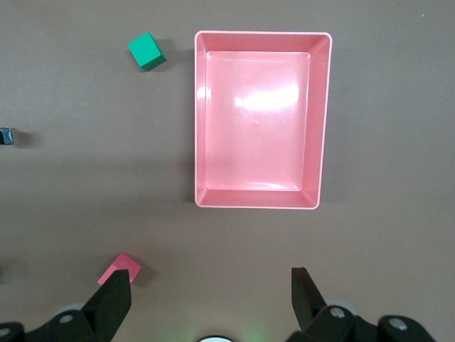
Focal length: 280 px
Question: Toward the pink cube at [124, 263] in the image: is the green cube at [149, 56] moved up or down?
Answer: down

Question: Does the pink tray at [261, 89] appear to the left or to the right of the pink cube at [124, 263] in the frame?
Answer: right

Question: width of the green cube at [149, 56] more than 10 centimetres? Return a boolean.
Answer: false

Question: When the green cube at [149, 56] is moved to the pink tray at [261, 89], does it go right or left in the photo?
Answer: right

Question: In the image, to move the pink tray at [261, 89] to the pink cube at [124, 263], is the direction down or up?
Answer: down

